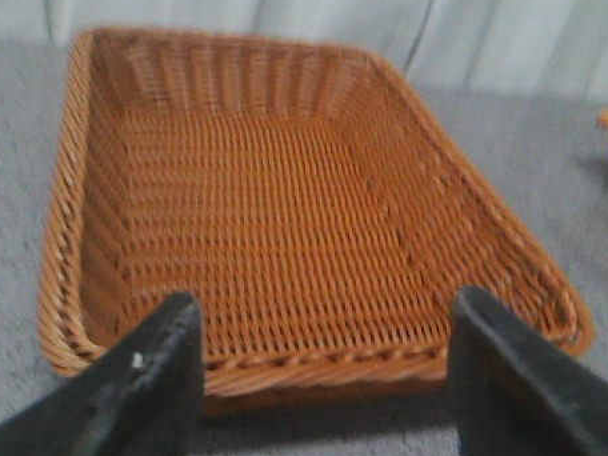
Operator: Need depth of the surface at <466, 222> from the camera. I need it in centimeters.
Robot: It's roughly 39.0 cm from the lens.
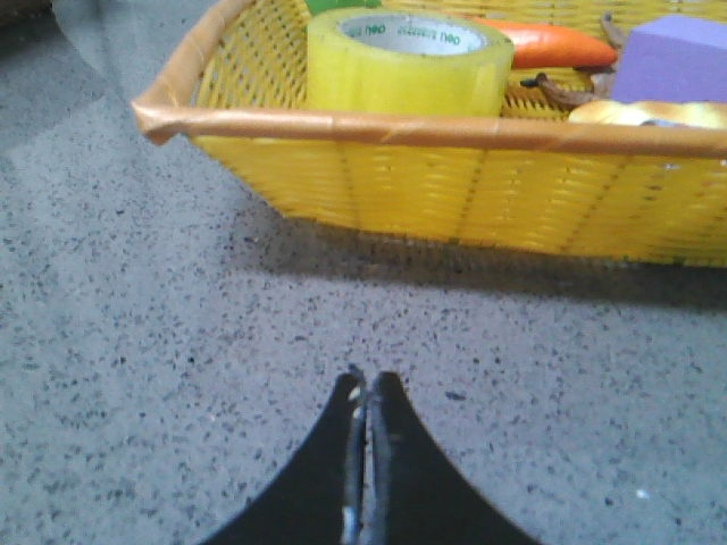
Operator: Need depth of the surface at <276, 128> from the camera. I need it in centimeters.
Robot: It's roughly 17.2 cm from the lens.
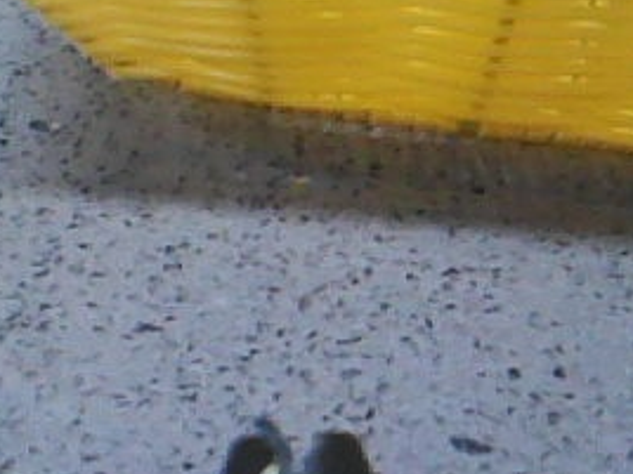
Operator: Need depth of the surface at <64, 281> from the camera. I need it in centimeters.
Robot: It's roughly 20.0 cm from the lens.
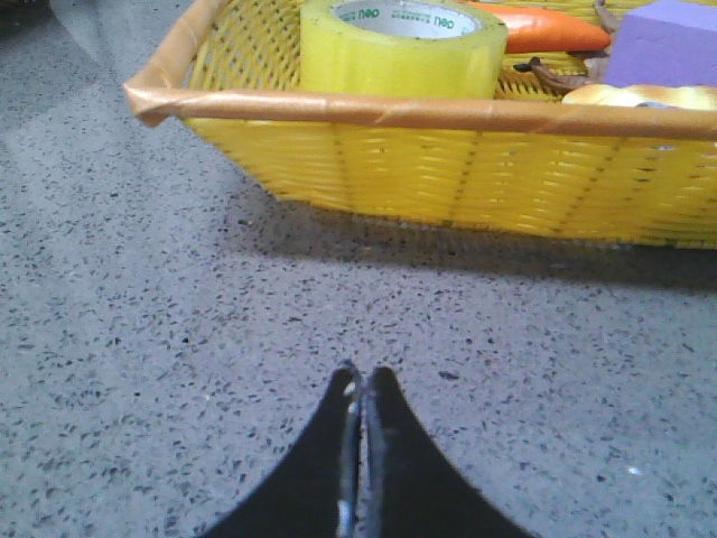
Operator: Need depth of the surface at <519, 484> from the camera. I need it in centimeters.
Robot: It's roughly 14.9 cm from the lens.
